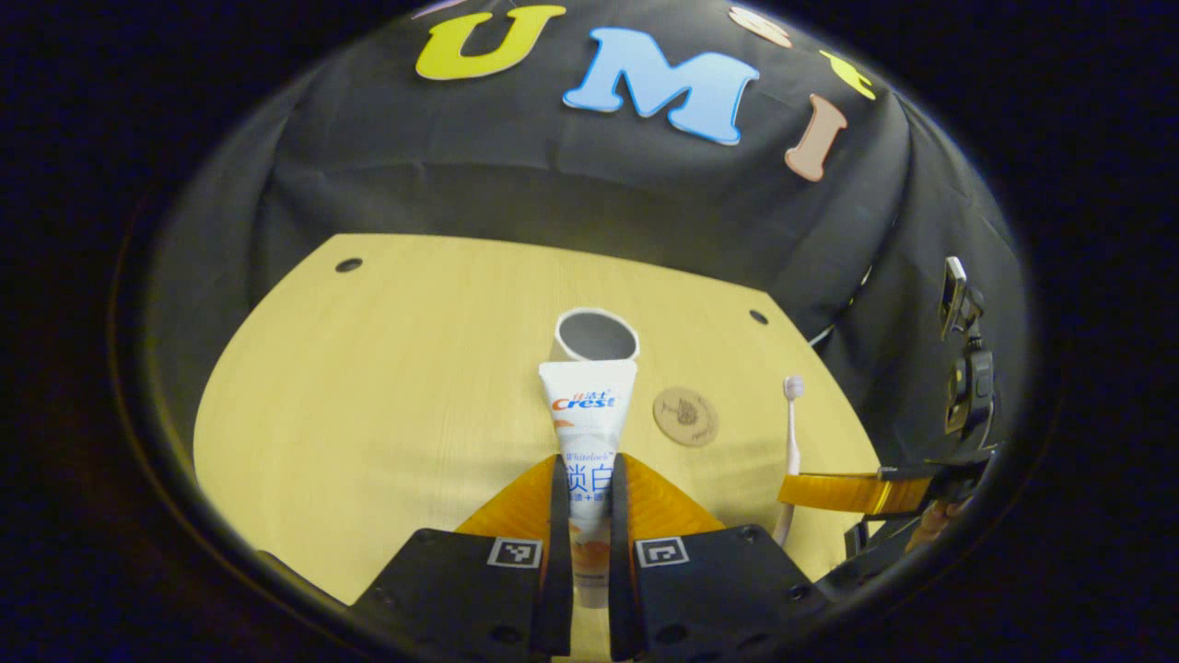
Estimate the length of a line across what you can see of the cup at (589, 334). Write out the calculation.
Real size ≈ 9.2 cm
Edges: (554, 334), (636, 334)
Size in pixels = 636 - 554 = 82 px
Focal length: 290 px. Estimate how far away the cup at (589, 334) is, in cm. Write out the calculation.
Distance = focal length · real size / size in pixels = 290 · 9.2 / 82 = 32.5 cm
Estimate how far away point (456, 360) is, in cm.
34.1
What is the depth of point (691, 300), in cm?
60.8
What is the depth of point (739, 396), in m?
0.421
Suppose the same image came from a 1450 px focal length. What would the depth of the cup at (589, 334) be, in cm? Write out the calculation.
Distance = focal length · real size / size in pixels = 1450 · 9.2 / 82 = 162.7 cm
